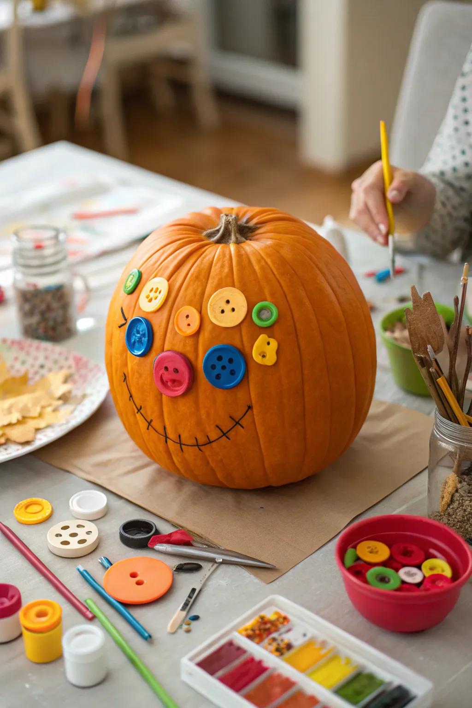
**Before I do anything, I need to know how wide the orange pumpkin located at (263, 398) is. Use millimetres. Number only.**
258

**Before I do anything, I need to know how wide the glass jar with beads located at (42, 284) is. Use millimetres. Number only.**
65

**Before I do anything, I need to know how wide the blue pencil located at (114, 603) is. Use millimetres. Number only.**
7

